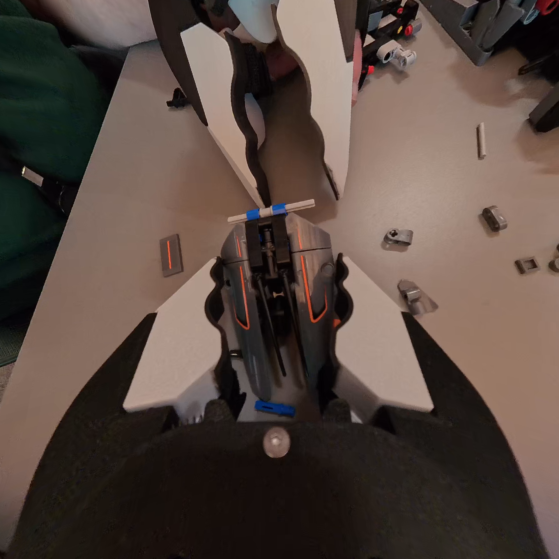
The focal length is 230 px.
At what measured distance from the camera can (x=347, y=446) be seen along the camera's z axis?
0.049 metres

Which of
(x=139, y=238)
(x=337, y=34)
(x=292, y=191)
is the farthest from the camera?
(x=139, y=238)

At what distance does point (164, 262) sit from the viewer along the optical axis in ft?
0.601

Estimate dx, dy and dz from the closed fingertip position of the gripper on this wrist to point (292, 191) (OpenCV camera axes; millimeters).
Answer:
(9, -50, 22)

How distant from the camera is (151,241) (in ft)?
0.635

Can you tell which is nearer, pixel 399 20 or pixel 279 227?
pixel 279 227

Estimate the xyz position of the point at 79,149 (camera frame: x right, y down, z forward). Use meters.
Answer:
(-0.195, -0.127, 0.229)

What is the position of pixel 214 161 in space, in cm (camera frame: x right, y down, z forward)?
(-5.5, -10.0, 19.8)

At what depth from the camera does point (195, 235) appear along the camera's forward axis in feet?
0.607

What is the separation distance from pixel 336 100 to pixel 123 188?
0.197 m

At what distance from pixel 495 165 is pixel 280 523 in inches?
8.04

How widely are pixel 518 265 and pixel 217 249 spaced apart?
187 mm

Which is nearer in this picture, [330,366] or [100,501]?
[100,501]

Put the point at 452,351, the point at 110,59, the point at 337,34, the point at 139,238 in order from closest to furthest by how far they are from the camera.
the point at 337,34 → the point at 452,351 → the point at 139,238 → the point at 110,59

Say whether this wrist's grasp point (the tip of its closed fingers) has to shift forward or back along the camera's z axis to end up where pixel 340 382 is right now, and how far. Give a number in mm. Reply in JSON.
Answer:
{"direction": "back", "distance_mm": 81}

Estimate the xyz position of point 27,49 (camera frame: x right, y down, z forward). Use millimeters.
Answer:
(-208, -191, 194)

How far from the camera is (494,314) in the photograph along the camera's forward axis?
12.8 cm

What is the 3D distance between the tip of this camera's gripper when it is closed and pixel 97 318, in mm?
157

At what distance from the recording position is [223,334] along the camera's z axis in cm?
8.0

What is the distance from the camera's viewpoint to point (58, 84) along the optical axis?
212 millimetres

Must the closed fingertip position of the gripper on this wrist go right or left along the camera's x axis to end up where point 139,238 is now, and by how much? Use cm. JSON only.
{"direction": "left", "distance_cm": 11.8}

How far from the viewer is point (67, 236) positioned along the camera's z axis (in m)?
0.216

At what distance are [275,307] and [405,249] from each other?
8.9 centimetres

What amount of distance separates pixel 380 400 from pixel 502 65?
238 millimetres

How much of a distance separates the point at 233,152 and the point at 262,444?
0.490ft

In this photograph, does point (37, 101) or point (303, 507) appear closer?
point (303, 507)

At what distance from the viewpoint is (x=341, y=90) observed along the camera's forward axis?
116 millimetres
